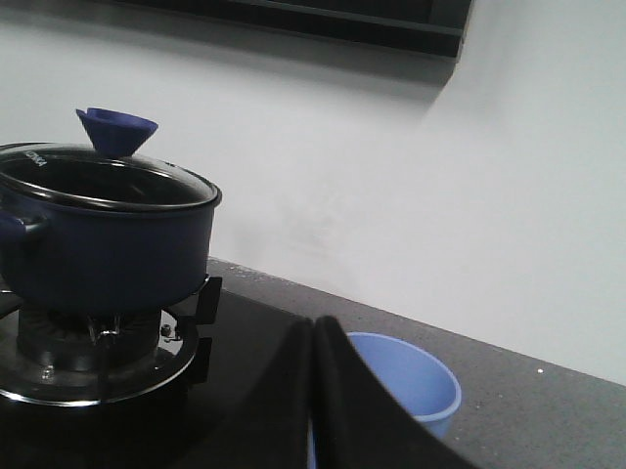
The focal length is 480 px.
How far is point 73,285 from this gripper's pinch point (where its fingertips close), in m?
0.23

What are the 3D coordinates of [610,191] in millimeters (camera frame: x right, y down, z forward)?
(313, -34, 515)

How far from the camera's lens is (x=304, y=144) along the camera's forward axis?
23.59 inches

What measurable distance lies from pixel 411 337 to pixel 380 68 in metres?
0.31

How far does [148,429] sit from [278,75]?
42.3 cm

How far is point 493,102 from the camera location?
529 mm

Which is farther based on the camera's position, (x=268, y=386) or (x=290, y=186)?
(x=290, y=186)

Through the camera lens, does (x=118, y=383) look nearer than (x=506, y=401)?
Yes

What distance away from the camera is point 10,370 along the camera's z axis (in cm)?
34.4

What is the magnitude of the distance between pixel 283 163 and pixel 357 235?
0.13m

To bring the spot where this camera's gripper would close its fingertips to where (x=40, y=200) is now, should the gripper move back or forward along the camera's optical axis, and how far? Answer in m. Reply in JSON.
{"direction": "forward", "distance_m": 0.160}

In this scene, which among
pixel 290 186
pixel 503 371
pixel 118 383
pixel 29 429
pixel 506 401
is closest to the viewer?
pixel 29 429

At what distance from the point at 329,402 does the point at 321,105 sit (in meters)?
0.54

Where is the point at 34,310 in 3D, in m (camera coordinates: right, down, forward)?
(-0.213, 0.065, 0.365)

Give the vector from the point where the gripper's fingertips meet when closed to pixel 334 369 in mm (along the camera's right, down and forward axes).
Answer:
(2, -5, -30)

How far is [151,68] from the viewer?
2.107 ft

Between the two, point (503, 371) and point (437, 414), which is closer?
point (437, 414)

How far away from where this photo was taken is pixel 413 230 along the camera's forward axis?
57.9cm

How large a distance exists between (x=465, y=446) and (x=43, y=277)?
1.099ft

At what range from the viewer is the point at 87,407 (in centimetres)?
33.7

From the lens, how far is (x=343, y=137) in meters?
0.58

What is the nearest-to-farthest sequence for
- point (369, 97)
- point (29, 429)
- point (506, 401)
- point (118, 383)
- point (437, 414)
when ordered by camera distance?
point (437, 414)
point (29, 429)
point (118, 383)
point (506, 401)
point (369, 97)

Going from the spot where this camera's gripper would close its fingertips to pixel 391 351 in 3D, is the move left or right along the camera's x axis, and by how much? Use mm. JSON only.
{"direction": "right", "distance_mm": 50}

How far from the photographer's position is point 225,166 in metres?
0.64

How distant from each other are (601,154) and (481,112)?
0.426ft

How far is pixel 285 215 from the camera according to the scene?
0.63 metres

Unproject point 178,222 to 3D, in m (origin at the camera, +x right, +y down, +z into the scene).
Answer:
(-0.094, -0.001, 0.327)
